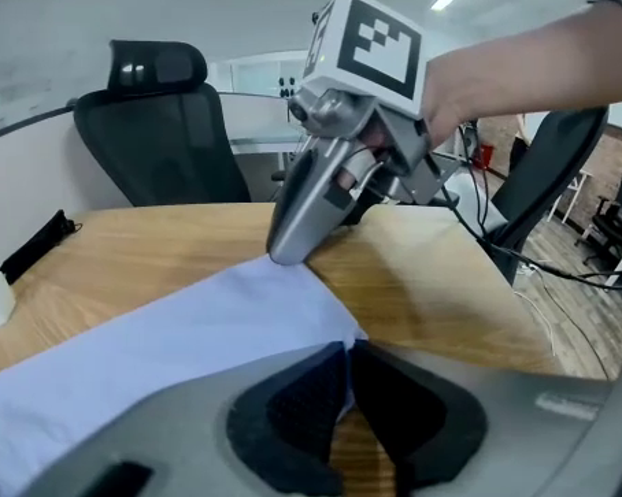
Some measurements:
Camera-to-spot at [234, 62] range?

364.1 cm or so.

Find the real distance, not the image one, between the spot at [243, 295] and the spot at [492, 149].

About 494.7 cm apart.

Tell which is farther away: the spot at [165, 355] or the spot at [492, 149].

the spot at [492, 149]

